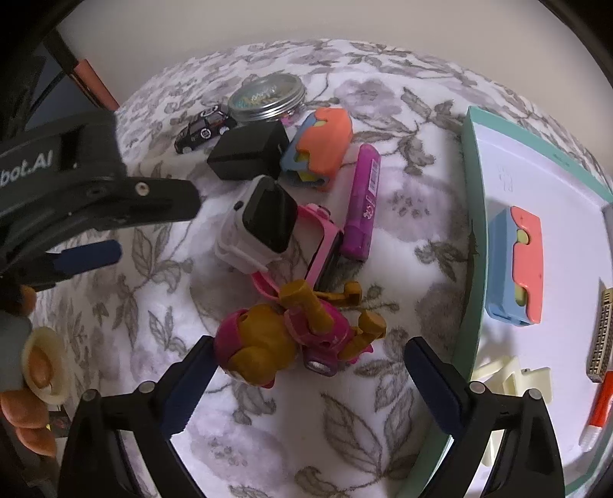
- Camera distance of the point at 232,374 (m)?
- 0.096 m.
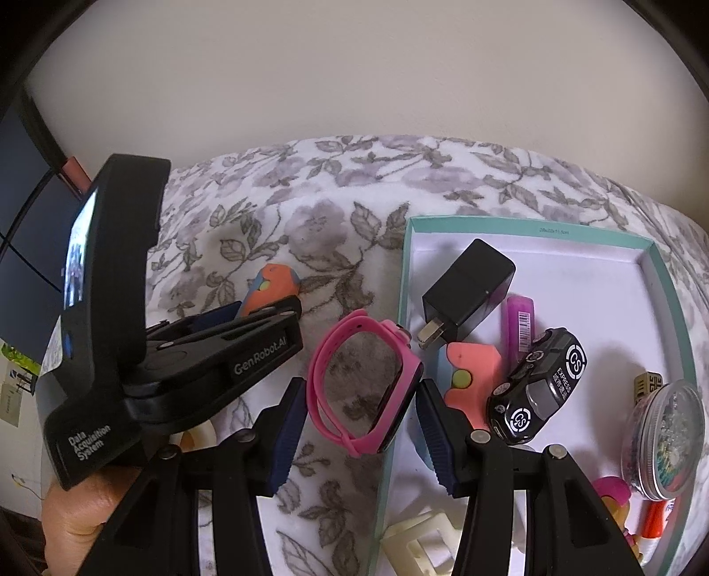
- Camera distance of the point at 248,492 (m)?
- 0.053 m.
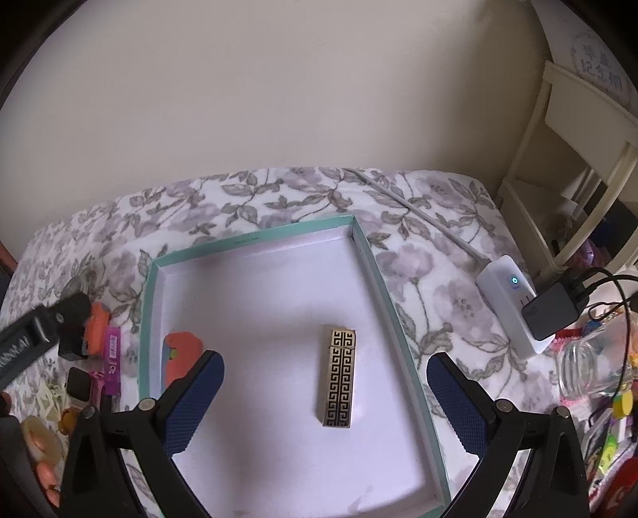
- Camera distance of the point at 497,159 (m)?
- 0.329 m.
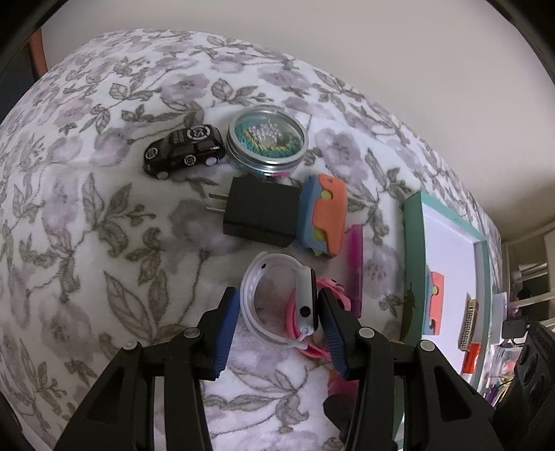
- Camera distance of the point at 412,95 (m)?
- 0.248 m.
